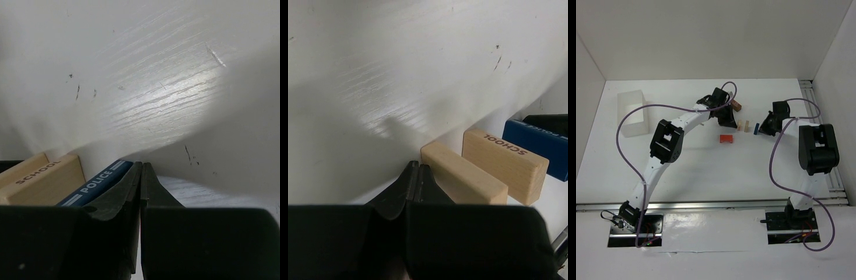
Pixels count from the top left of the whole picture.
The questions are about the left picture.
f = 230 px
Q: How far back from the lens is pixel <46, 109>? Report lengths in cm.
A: 18.0 centimeters
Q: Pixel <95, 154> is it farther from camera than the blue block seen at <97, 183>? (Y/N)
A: Y
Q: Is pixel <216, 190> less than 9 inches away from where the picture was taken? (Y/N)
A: Y
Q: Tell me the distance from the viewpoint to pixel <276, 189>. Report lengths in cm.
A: 11.5 centimeters
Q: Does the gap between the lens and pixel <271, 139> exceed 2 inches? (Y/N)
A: Y
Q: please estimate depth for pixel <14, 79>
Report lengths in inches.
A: 7.3 inches
